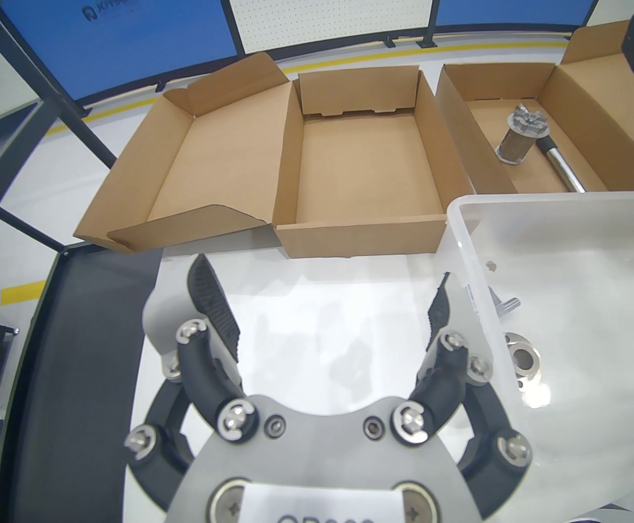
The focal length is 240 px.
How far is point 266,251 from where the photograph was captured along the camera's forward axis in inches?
12.38

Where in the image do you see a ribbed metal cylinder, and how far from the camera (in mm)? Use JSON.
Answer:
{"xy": [519, 139], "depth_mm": 310}

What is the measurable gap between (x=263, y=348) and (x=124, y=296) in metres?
0.25

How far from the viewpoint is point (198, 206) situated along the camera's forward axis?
1.019 ft

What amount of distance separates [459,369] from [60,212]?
84.8 centimetres

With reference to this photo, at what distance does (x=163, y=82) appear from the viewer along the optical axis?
3.164 feet

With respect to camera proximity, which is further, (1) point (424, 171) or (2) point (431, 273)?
(1) point (424, 171)

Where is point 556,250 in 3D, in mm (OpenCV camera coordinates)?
(293, -16, 266)

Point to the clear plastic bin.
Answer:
(459, 234)

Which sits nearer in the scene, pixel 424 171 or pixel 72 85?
pixel 424 171

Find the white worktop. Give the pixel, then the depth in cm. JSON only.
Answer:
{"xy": [307, 317], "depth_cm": 26.8}

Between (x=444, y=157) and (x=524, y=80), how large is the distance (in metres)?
0.29

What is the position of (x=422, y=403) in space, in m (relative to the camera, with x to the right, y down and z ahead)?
(0.032, 0.041, 0.067)

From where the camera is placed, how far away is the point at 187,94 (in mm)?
386

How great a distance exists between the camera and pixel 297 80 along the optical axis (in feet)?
1.26

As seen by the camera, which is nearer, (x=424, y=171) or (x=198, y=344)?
(x=198, y=344)

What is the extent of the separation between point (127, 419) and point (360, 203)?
1.295 ft

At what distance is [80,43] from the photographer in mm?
763

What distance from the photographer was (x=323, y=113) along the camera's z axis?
1.369 feet

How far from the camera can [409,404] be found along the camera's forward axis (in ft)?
0.20
